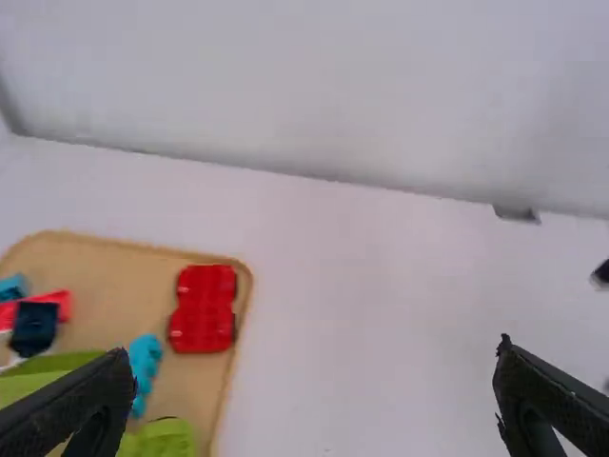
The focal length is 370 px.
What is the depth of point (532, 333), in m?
0.406
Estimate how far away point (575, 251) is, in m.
0.501
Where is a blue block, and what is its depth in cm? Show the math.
Position in the image: (145, 347)
Edges: (145, 334), (145, 410)
Size in pixels = 410 - 334 = 76 px
Actual size ≈ 6.3 cm
Distance from the camera = focal length * actual size / size in pixels = 370 * 6.3 / 76 = 30.7 cm
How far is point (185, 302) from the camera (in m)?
0.357
